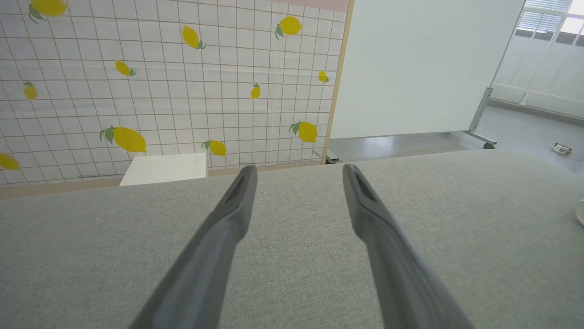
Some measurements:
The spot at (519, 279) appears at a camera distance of 200 millimeters.
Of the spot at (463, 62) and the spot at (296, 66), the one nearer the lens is the spot at (296, 66).
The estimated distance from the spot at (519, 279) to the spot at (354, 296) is 163 millimeters.
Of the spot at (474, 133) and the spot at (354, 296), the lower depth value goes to the spot at (354, 296).
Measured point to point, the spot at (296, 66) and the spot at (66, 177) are 821 millimeters apart.
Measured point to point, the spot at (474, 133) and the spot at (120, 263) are 1907 millimeters apart.
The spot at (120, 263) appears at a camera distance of 188 millimeters.
